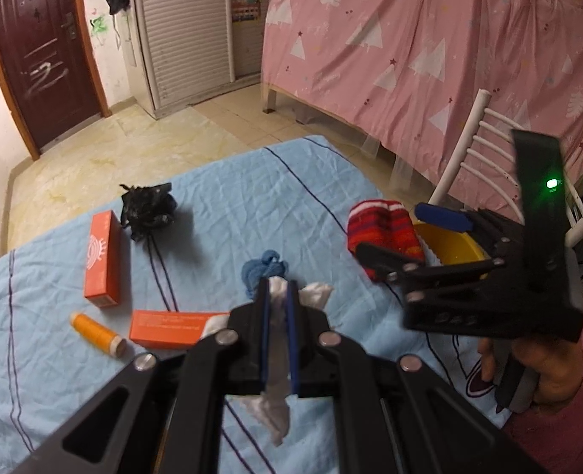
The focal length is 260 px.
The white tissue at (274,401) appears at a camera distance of 3.8 in.
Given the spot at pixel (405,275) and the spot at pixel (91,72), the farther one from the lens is the spot at pixel (91,72).
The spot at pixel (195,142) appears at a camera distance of 61.7 in.
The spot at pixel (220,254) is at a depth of 8.8 in.
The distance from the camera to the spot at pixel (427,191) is 53.1 in.
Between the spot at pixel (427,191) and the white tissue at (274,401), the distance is 59.7 in.
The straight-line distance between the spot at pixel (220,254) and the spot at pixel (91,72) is 97.5 in.
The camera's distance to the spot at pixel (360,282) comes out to 8.5 in.
